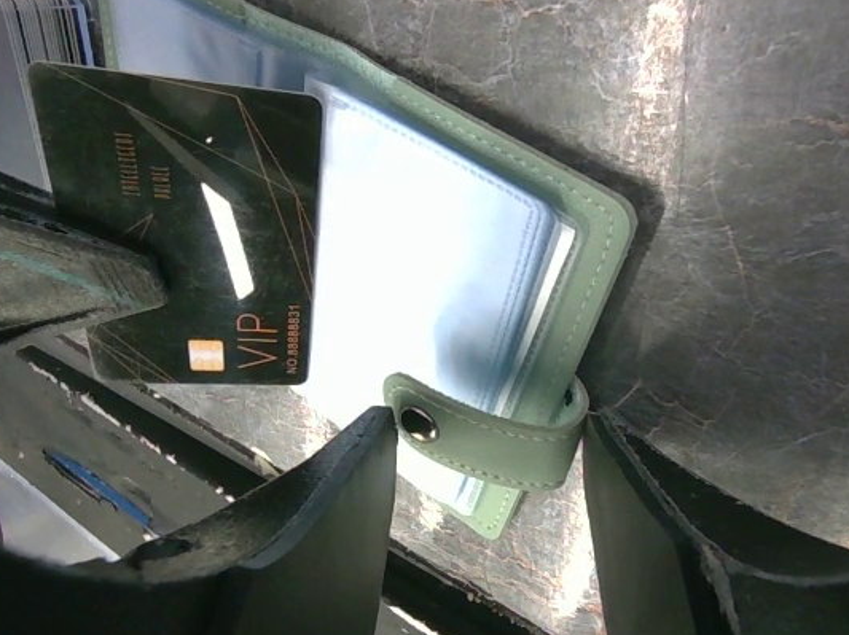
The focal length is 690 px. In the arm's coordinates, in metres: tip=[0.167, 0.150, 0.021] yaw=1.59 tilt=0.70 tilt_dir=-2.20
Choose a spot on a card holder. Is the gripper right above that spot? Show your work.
Card holder: at (491, 425)
Where the gripper would land: (489, 419)
Error right in the picture: about 0.004 m
Error up in the picture: about 0.003 m
Picture right, in the arm's axes = (cos(yaw), sin(yaw)) = (cos(1.59), sin(1.59)) = (-0.019, 1.000)
Picture up, in the arm's axes = (-sin(yaw), cos(yaw)) = (-1.000, -0.019)
Move = error right * picture right + error up * picture up = 0.004 * (-0.019, 1.000) + 0.003 * (-1.000, -0.019) = (-0.003, 0.004) m
Target = tip + move = (0.167, 0.150) + (-0.003, 0.004) = (0.164, 0.154) m
Distance to move = sqrt((-0.003)^2 + 0.004^2) = 0.005 m
Lined up (within 0.02 m)? 0.005 < 0.02, so yes
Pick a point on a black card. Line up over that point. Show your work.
Black card: at (182, 158)
Where the gripper would land: (489, 419)
Error right in the picture: about -0.068 m
Error up in the picture: about 0.051 m
Picture right, in the arm's axes = (cos(yaw), sin(yaw)) = (cos(1.59), sin(1.59)) = (-0.019, 1.000)
Picture up, in the arm's axes = (-sin(yaw), cos(yaw)) = (-1.000, -0.019)
Move = error right * picture right + error up * picture up = -0.068 * (-0.019, 1.000) + 0.051 * (-1.000, -0.019) = (-0.050, -0.069) m
Target = tip + move = (0.167, 0.150) + (-0.050, -0.069) = (0.117, 0.081) m
Distance to move = sqrt((-0.050)^2 + (-0.069)^2) = 0.085 m
Lined up already (within 0.02 m)? 0.085 >= 0.02, so no
